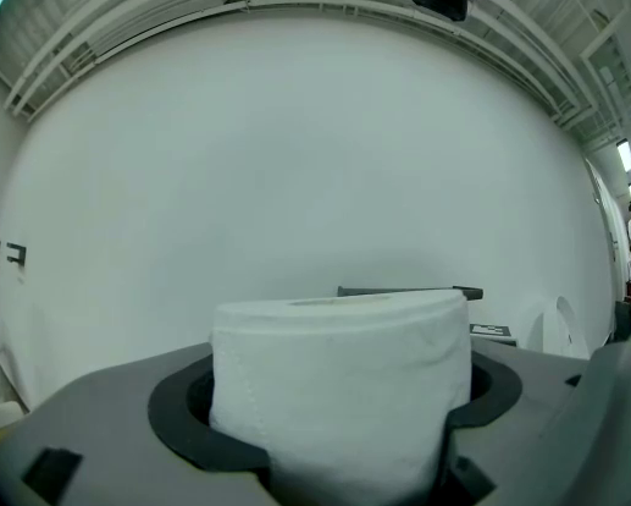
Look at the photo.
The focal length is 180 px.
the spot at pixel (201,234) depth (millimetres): 386
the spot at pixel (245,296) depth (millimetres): 364
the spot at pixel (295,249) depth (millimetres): 381
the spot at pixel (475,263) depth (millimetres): 385
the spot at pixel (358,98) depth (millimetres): 463
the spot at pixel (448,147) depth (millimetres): 444
